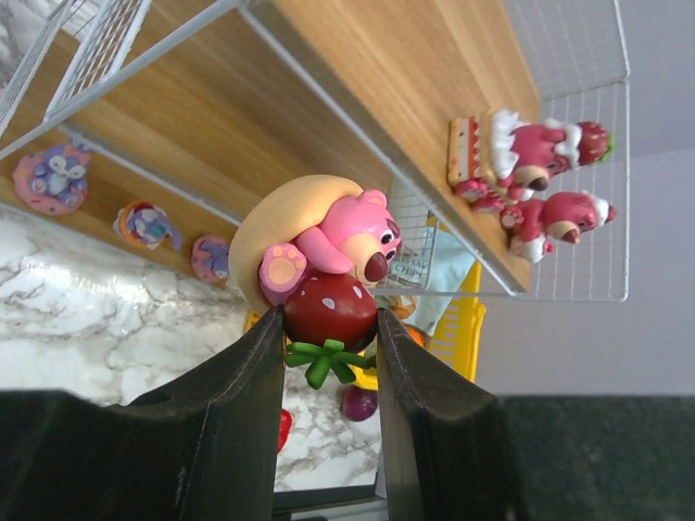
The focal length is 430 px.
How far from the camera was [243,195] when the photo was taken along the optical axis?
323 mm

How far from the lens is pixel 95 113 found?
24.4cm

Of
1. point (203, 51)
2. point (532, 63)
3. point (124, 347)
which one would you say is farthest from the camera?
point (124, 347)

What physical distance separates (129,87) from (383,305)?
44.6cm

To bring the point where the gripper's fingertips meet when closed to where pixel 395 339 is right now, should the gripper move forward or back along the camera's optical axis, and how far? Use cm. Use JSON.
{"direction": "back", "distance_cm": 3.9}

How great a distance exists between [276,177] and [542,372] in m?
0.672

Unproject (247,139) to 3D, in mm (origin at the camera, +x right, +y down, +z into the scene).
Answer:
(-80, -98, 328)

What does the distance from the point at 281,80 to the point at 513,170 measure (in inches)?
8.95

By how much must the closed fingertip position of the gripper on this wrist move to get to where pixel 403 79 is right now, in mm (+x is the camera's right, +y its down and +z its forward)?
(30, -103, 42)

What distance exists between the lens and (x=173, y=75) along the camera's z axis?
281 mm

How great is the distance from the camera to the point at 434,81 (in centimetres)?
21.8

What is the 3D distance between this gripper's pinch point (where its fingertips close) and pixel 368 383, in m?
0.334

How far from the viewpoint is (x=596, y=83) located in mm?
365

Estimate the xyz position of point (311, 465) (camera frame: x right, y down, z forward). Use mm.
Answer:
(-68, 345, 733)

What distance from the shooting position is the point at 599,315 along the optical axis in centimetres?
76.6

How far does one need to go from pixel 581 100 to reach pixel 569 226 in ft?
0.569

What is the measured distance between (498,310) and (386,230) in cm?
80.0

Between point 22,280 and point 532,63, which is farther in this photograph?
point 22,280

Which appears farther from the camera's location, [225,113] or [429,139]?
[225,113]

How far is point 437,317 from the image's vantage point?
26.86 inches

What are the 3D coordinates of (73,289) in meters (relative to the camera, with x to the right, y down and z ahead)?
(-0.298, 0.025, 0.453)

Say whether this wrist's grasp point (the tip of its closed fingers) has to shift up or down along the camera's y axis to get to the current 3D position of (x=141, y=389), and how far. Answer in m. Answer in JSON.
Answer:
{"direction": "down", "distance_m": 0.130}

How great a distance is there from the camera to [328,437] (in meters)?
0.770

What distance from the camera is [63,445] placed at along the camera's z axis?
0.038 meters

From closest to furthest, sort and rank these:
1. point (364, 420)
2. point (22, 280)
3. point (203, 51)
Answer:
point (203, 51) → point (22, 280) → point (364, 420)

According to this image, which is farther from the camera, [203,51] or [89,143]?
[203,51]

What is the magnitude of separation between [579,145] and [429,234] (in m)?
0.451
